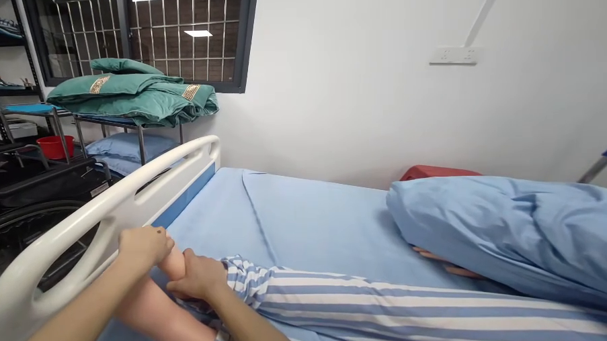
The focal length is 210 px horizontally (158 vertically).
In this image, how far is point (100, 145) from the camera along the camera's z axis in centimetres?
103.9

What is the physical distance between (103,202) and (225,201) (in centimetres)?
48.8

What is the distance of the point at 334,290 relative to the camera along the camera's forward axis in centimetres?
50.0

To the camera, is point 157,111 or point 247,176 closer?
point 157,111

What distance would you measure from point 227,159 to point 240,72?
798mm

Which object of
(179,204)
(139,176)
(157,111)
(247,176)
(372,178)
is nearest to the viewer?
(139,176)

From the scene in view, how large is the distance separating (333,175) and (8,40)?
267.3 centimetres

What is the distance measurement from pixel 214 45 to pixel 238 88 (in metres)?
0.956

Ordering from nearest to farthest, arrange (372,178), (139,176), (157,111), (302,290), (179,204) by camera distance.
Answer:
(139,176) → (302,290) → (179,204) → (157,111) → (372,178)

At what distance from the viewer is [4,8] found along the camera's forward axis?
1.758 ft

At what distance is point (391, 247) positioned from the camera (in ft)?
2.620

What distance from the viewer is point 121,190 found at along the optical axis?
1.036 feet

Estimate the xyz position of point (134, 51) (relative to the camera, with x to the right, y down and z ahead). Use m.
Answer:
(-1.125, -1.123, 1.029)

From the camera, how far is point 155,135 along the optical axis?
1175mm

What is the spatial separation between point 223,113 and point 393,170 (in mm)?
1147

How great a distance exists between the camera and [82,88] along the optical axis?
68.7 cm

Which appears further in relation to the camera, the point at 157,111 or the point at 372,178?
the point at 372,178

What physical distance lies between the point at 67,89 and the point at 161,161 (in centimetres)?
106.5

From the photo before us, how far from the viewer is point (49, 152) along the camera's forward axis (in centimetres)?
103.4

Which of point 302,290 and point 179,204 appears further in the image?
point 179,204

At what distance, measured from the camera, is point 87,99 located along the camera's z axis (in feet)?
2.368

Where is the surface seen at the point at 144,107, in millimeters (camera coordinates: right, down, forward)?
(-629, -337, 669)

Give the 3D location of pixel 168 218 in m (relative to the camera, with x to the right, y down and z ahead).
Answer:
(-0.374, 0.199, 0.551)
